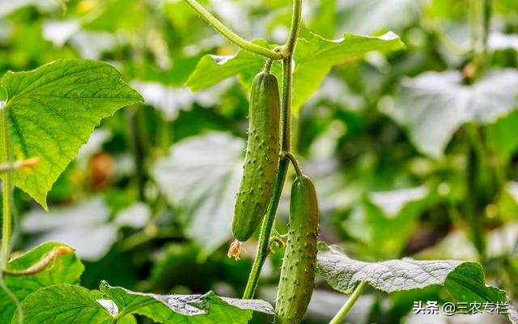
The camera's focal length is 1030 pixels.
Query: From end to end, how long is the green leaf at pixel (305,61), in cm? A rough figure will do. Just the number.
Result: 17
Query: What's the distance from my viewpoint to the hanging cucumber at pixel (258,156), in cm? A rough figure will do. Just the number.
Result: 71
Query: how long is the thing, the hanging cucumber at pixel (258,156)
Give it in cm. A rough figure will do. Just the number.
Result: 12
